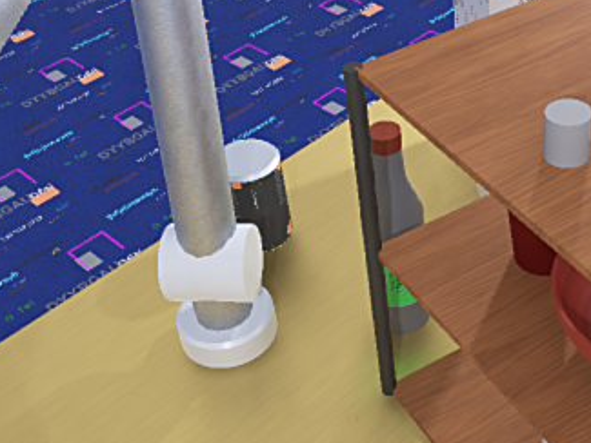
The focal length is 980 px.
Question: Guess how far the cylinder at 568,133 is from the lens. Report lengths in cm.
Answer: 56.8 centimeters

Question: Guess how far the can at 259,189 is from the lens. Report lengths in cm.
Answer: 104.5 centimeters

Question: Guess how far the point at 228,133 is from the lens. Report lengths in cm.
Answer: 246.0 centimeters

